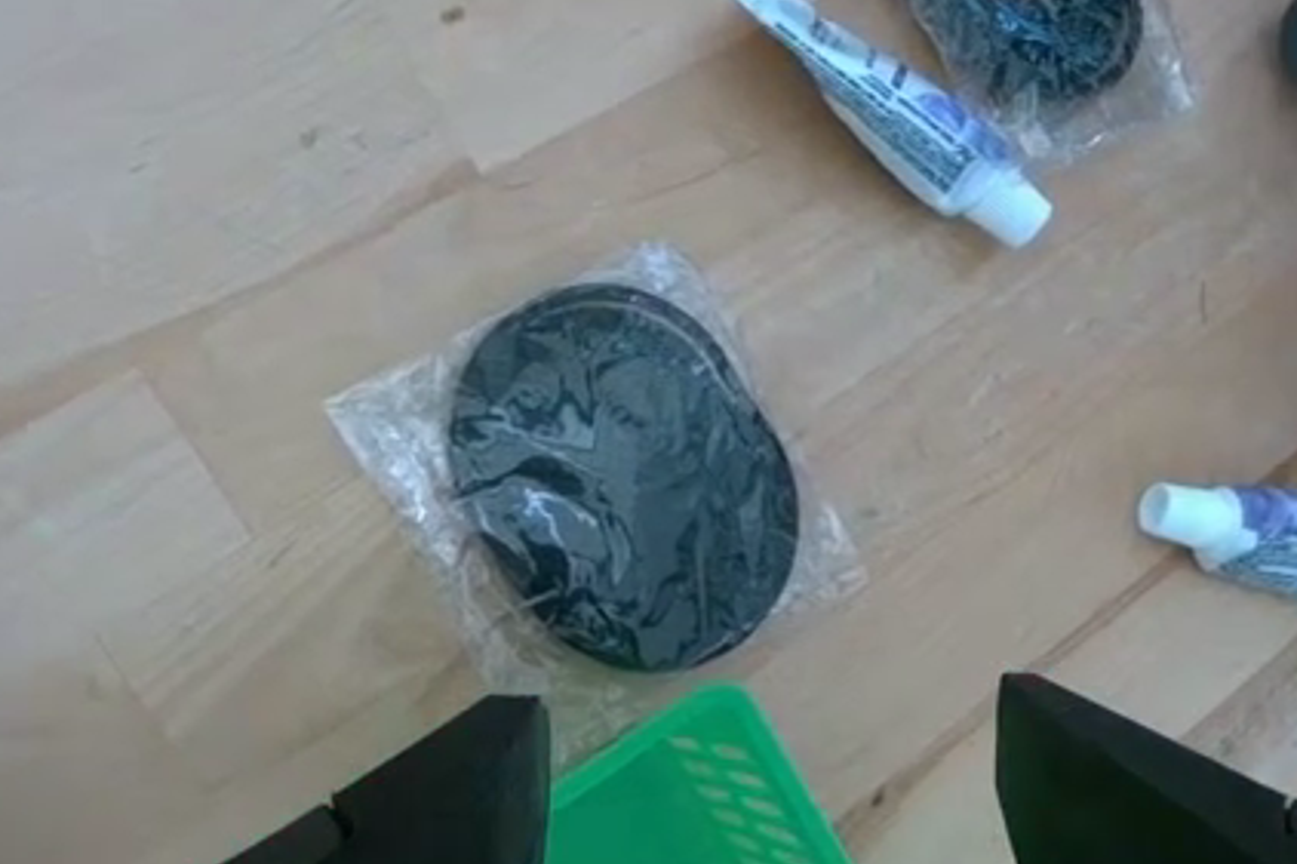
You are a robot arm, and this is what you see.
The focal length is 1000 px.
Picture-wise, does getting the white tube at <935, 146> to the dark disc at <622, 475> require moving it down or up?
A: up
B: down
B
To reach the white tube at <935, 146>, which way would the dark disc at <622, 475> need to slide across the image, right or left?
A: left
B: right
B
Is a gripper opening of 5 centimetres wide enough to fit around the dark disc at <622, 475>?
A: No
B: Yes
A
